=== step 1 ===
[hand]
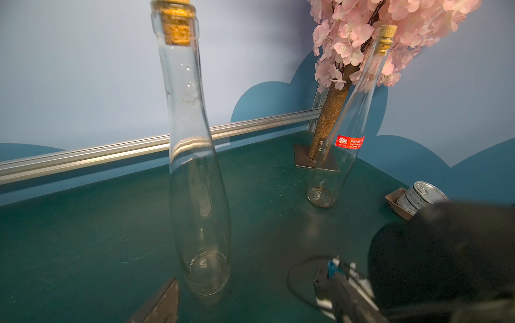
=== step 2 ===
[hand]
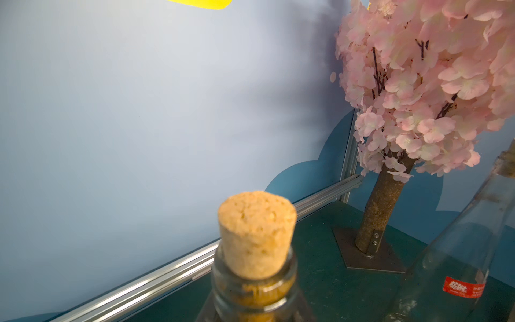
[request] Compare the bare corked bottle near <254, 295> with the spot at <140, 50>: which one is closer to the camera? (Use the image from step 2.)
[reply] bare corked bottle near <254, 295>
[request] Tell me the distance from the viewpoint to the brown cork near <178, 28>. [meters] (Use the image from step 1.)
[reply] 0.112
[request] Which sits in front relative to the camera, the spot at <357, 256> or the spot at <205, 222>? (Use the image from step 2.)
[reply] spot at <205, 222>
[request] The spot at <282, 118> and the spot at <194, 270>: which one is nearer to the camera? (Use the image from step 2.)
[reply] spot at <194, 270>
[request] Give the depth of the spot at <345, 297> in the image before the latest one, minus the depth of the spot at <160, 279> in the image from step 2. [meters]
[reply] -0.264
